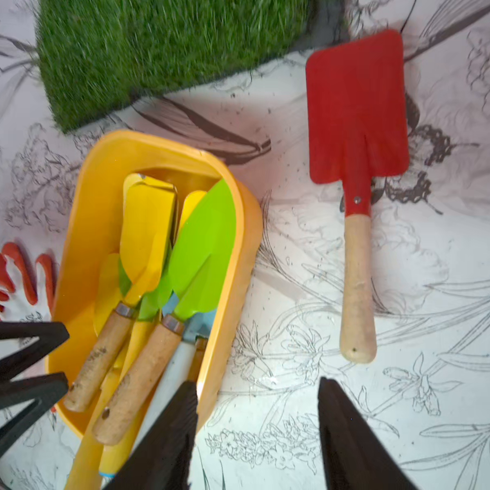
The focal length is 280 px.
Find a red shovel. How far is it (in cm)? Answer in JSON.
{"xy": [356, 114], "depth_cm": 19.6}
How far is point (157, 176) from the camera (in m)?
0.254
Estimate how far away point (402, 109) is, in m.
0.185
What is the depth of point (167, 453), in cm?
6.6
